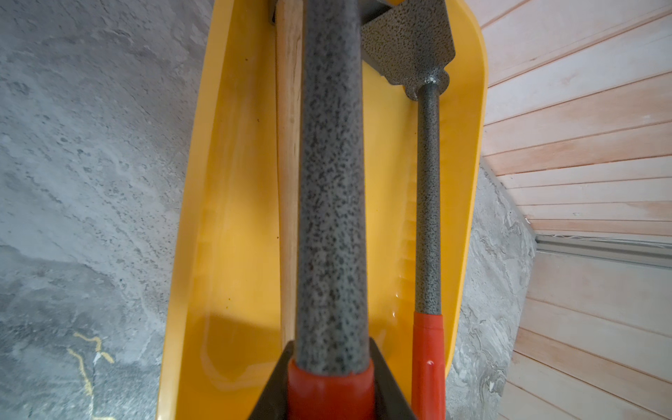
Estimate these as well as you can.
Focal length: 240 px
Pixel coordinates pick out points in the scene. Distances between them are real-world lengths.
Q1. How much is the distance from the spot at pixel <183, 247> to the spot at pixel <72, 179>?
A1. 0.097 meters

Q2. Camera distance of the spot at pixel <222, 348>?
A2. 0.179 meters

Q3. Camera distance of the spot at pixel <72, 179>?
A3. 0.137 meters

